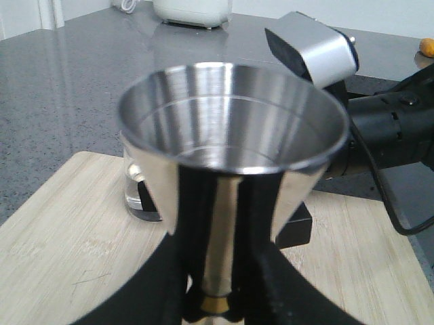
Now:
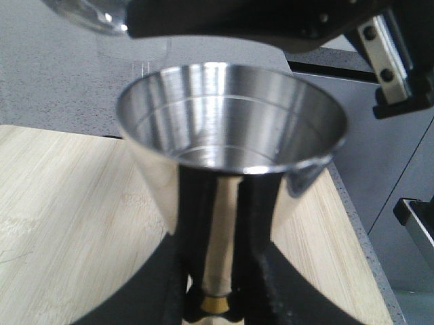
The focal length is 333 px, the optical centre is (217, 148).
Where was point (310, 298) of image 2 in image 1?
on the gripper
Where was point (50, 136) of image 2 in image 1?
[122, 162]
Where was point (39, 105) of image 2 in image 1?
[110, 132]
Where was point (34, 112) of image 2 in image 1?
[106, 139]
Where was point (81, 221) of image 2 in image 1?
[152, 245]
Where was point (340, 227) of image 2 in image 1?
[409, 269]
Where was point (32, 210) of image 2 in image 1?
[109, 233]
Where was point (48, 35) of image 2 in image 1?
[116, 66]
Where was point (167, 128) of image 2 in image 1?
moved
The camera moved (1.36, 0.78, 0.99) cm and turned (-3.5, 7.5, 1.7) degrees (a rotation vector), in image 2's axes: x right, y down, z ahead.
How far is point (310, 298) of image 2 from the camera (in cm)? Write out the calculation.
In image 1: it moves with the camera, so can't triangulate
Estimated depth ≈ 7.0 cm
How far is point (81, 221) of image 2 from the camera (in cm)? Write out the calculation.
In image 1: (152, 245)
Lens distortion: small
With the camera's turn undone = (152, 245) rotated by (3.5, -7.5, -1.7) degrees = (109, 229)
Parallax in x = 109 - 81 = 28 px
Pixels from centre = 109 - 217 = -108 px
Depth = (focal length · move right - pixels from centre · move ahead) / parallax = (333 · 1.36 - (-108) · 0.99) / 28 = (452.88 - (-106.92)) / 28 = 559.8 / 28 = 20.0 cm
